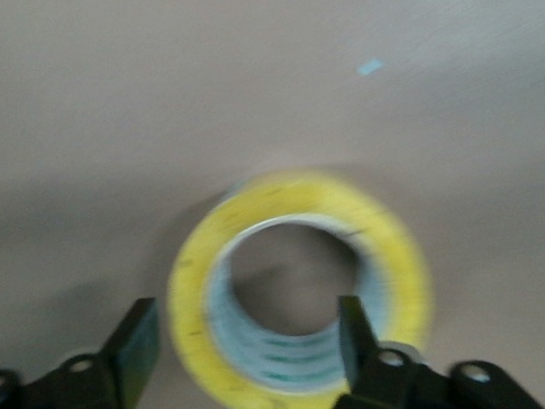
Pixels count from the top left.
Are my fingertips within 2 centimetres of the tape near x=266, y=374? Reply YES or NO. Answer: NO
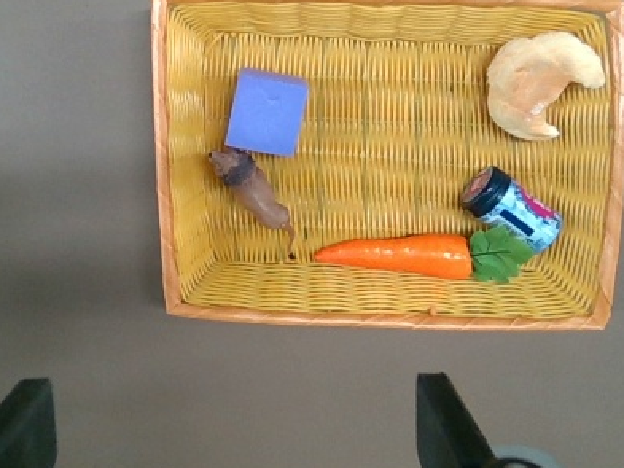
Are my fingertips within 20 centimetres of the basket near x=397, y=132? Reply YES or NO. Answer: NO
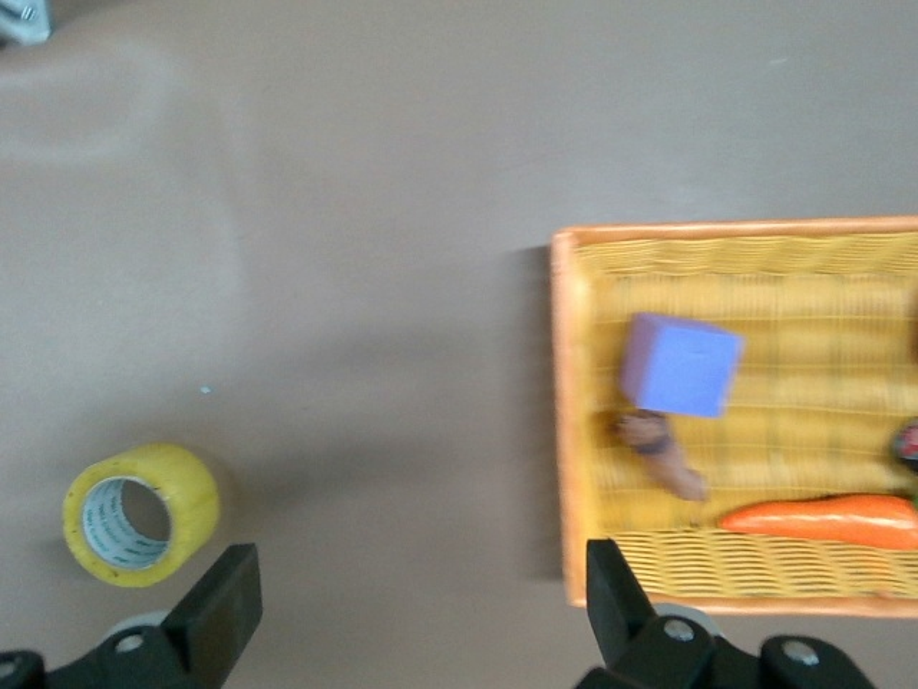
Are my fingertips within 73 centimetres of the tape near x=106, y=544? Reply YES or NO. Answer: YES
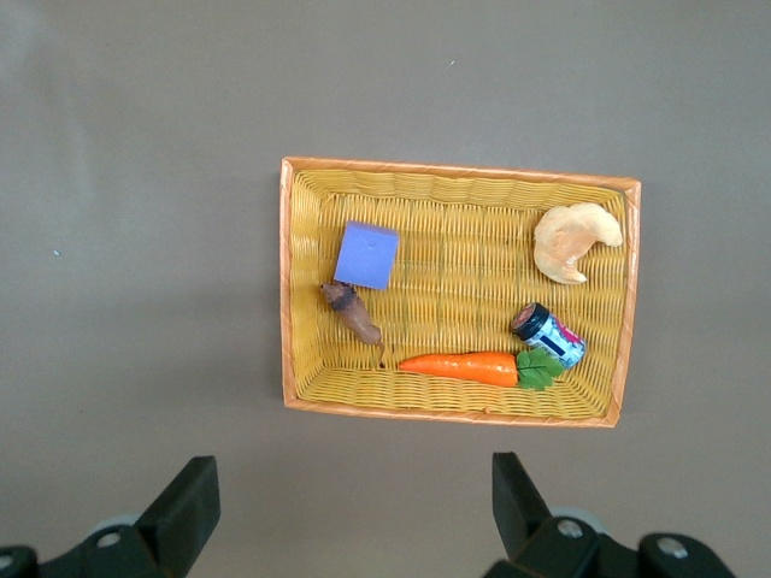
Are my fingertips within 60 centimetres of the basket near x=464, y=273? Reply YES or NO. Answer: YES
